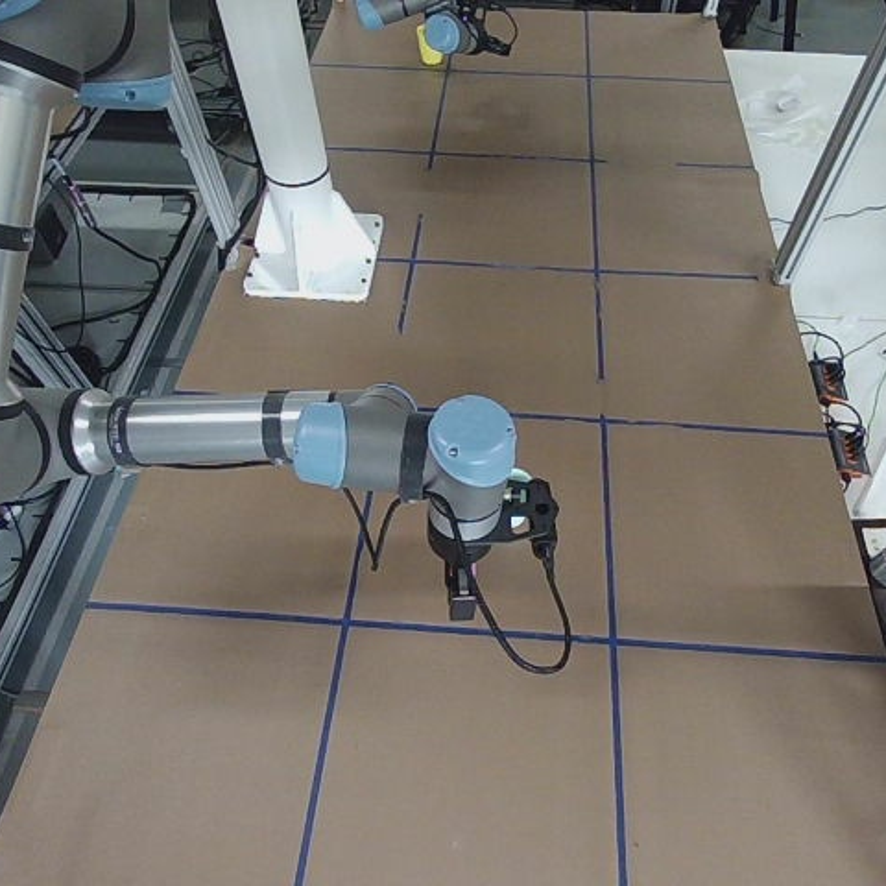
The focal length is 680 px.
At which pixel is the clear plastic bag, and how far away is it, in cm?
(787, 115), 194.9 cm
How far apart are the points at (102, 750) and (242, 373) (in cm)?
66.5
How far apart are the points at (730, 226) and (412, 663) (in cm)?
119.5
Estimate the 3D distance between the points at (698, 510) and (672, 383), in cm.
27.6
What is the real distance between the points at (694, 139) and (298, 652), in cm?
156.6
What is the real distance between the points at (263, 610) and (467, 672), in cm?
32.5
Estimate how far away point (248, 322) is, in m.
1.380
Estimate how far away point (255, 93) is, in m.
1.128
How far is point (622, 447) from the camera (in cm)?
120.1
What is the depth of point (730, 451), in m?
1.204
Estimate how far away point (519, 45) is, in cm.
204.5
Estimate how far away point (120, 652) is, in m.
0.999
